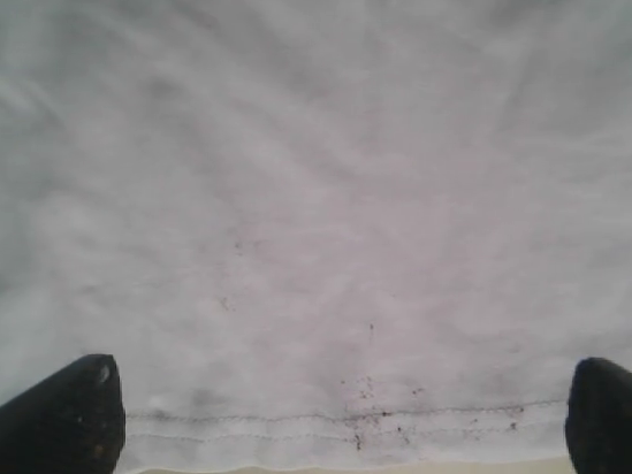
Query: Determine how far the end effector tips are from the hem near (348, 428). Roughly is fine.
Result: The distance from the fingertips to the hem near (348, 428) is 0.07 meters.
